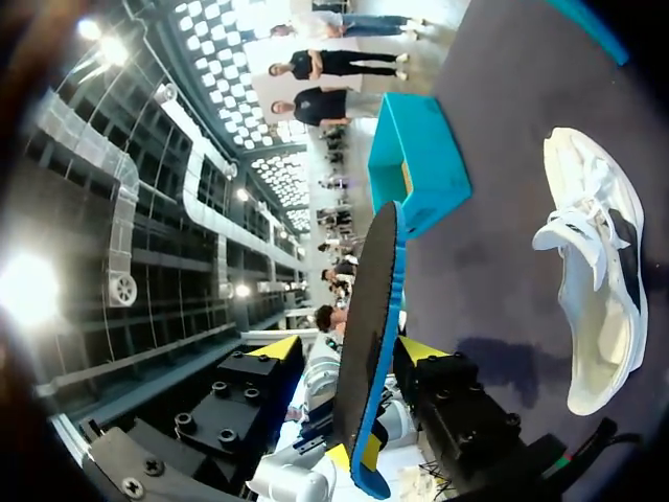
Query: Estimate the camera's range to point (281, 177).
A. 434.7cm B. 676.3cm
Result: B
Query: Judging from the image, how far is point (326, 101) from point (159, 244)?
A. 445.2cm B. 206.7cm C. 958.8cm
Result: A
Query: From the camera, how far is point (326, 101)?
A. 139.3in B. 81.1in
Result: B
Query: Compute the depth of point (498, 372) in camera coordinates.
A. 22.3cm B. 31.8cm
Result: B
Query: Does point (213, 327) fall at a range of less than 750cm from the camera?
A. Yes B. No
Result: A
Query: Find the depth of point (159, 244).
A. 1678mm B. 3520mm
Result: B
